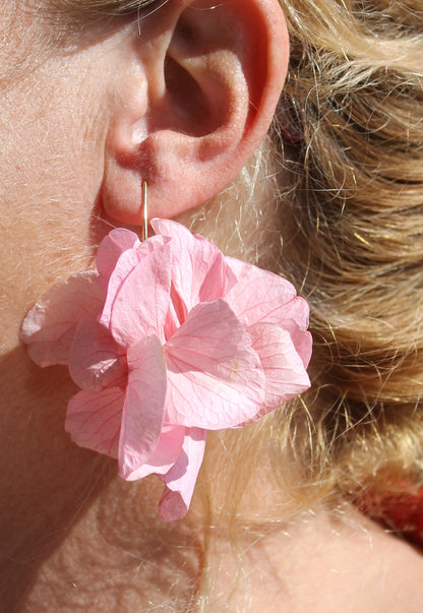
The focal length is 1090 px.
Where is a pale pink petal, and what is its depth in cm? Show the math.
Pixel: (142, 405)
Opposite edges: (132, 478), (152, 335)
Size in pixels = sqrt((152 - 132)**2 + (478 - 335)**2) = 144 px
Real size ~ 2.8 cm
Distance = focal length * real size / size in pixels = 1090 * 2.8 / 144 = 21.2 cm
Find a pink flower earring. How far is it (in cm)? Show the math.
Pixel: (170, 352)
Opposite edges: (39, 364), (307, 333)
Size in pixels = sqrt((307 - 39)**2 + (364 - 333)**2) = 270 px
Real size ~ 5.6 cm
Distance = focal length * real size / size in pixels = 1090 * 5.6 / 270 = 22.6 cm
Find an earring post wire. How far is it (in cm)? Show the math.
Pixel: (144, 213)
Opposite edges: (144, 181), (144, 239)
Size in pixels = 239 - 181 = 58 px
Real size ~ 1.3 cm
Distance = focal length * real size / size in pixels = 1090 * 1.3 / 58 = 24.4 cm
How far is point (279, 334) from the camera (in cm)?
23.0
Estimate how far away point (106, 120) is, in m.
0.257
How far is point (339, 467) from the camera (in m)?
0.306
